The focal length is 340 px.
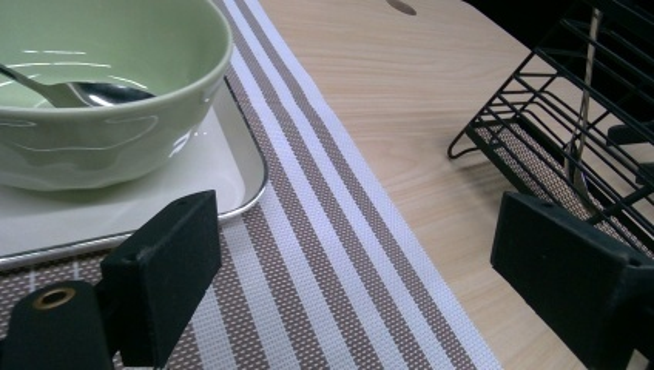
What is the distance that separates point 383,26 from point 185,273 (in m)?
0.410

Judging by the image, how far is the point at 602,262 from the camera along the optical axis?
0.212 feet

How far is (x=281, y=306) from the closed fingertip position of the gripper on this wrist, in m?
0.062

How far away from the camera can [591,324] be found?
0.067 meters

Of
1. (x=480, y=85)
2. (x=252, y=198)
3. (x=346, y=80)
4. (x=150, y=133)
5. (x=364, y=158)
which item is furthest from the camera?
(x=480, y=85)

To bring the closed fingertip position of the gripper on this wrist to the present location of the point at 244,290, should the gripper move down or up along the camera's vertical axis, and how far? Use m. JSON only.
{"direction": "down", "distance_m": 0.038}

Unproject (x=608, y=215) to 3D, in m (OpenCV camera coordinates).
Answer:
(0.156, 0.017, 0.185)

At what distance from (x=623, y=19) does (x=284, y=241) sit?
0.199m

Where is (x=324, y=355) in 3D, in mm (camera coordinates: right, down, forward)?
(-1, 70, 138)

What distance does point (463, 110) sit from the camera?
0.334 metres

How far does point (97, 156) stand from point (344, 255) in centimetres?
11.5

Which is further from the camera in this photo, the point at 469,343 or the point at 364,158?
the point at 364,158

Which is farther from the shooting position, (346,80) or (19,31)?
(346,80)

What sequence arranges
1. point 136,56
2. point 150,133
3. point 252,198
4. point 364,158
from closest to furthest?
point 150,133, point 252,198, point 136,56, point 364,158

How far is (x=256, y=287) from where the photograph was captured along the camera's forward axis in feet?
0.481

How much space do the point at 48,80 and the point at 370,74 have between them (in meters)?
0.240

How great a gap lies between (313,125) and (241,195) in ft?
0.278

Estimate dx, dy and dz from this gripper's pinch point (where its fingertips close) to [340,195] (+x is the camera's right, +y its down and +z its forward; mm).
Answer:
(-2, -2, 86)

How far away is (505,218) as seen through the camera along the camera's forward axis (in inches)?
3.57

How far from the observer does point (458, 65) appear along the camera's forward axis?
0.410 m

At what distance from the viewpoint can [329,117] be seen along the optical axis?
0.246 m

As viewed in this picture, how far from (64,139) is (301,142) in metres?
0.136

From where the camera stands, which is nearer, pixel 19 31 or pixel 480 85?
pixel 19 31

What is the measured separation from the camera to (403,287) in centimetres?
17.3

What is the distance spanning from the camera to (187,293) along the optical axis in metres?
0.075

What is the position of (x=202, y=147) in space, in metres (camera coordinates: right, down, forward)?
(-0.068, -0.021, 0.184)

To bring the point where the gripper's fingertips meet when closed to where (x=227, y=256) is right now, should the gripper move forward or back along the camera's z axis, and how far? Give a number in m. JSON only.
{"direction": "forward", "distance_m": 0.038}
